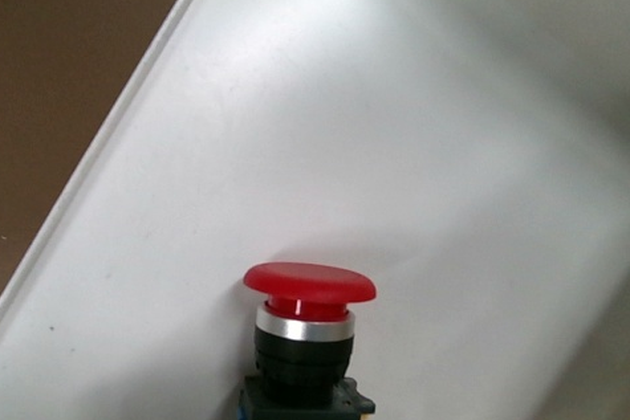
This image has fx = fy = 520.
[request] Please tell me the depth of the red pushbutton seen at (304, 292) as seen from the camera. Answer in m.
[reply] It's roughly 0.144 m from the lens.
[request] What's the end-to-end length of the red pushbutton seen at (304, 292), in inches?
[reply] That's around 1.3 in.
